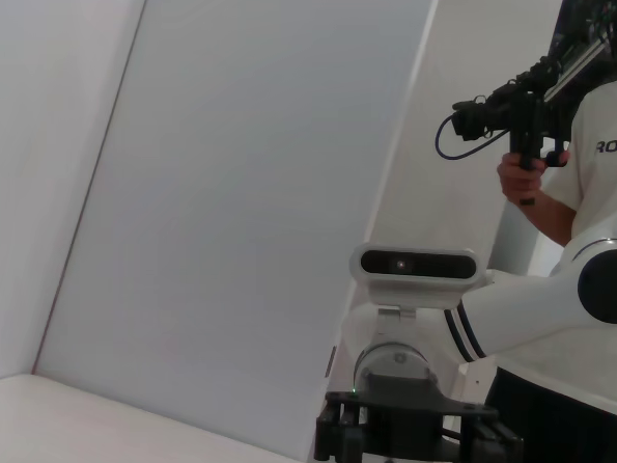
What's the straight distance from the person seen at (592, 145) over to point (323, 162)? Reply in plain English. -> The actual distance between the person seen at (592, 145) and point (323, 162) is close to 0.577 m.
Estimate depth: the person seen at (592, 145). Reply in plain English. -> The z-distance from the camera to the person seen at (592, 145) is 1.152 m.
What distance is there between point (43, 405) and point (285, 328)? Reply in plain English. -> The vector from point (43, 405) to point (285, 328) has a length of 0.317 m.
For this image, determine the depth of point (110, 28). Reply in plain English. -> In this image, the depth of point (110, 28) is roughly 0.825 m.
